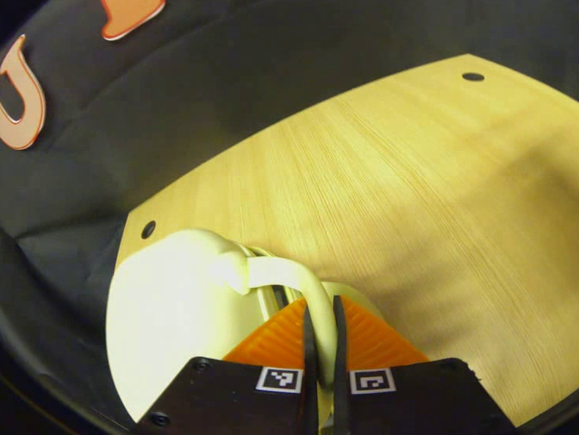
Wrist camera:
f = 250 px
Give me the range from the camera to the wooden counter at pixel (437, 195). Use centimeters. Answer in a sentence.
Relative to the camera, the wooden counter at pixel (437, 195) sits at a depth of 29.6 cm.
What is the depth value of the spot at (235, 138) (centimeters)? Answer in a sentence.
The distance between the lens and the spot at (235, 138) is 56.2 cm.
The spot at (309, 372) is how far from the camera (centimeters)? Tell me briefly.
The spot at (309, 372) sits 7.5 cm from the camera.
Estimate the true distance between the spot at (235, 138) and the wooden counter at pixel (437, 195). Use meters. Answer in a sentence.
The straight-line distance between the spot at (235, 138) and the wooden counter at pixel (437, 195) is 0.462 m.
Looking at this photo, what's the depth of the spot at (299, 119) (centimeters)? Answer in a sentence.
The estimated depth of the spot at (299, 119) from the camera is 55.3 cm.
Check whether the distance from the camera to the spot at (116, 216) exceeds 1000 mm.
no
